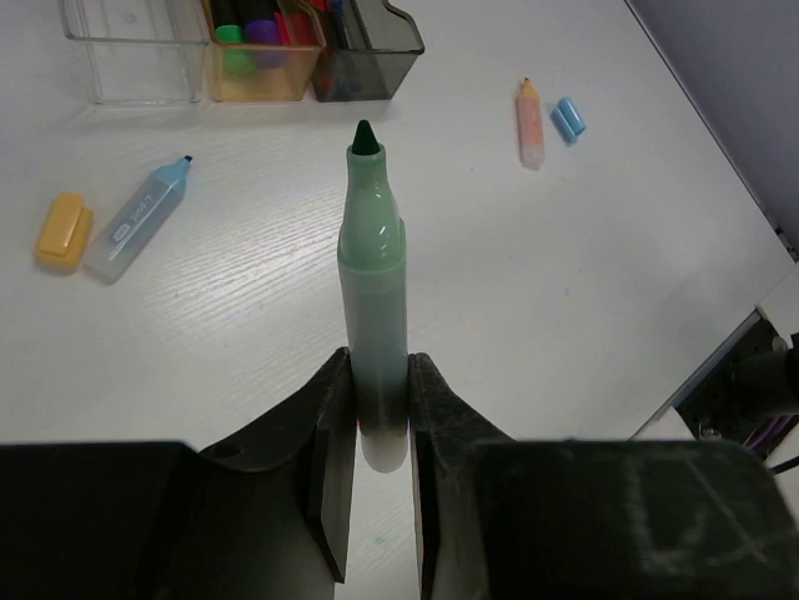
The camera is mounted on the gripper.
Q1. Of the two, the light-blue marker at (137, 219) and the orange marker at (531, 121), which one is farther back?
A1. The orange marker

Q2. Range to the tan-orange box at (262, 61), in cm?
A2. Roughly 34.7 centimeters

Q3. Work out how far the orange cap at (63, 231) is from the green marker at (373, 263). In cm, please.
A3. Roughly 28.6 centimeters

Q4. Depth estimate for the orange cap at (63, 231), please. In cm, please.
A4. Roughly 29.3 centimeters

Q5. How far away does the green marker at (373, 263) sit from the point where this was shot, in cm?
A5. Roughly 9.3 centimeters

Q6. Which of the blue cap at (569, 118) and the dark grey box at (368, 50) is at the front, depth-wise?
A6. The dark grey box

